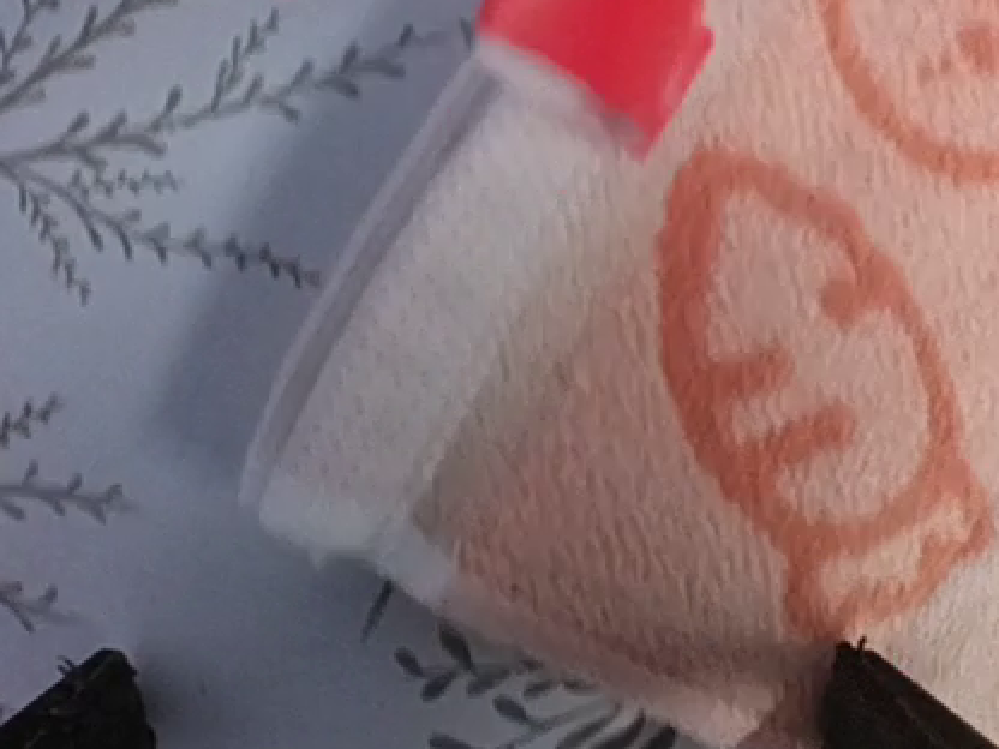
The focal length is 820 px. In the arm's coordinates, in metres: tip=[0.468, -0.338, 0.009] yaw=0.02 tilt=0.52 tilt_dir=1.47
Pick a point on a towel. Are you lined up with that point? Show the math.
Towel: at (882, 363)
Where the gripper would land: (483, 691)
Gap right in the picture ≈ 0.047 m
Gap up in the picture ≈ 0.043 m
Picture right, in the arm's axes = (cos(yaw), sin(yaw)) = (cos(0.02), sin(0.02)) = (1.000, 0.020)
Picture up, in the arm's axes = (-sin(yaw), cos(yaw)) = (-0.020, 1.000)
Move = gap right × picture right + gap up × picture up = 0.047 × (1.000, 0.020) + 0.043 × (-0.020, 1.000) = (0.046, 0.044) m
New position = tip + move = (0.468, -0.338) + (0.046, 0.044) = (0.514, -0.294) m
Length of the move = √(0.046² + 0.044²) = 0.064 m
Lined up (within 0.02 m)? 0.064 ≥ 0.02, so no
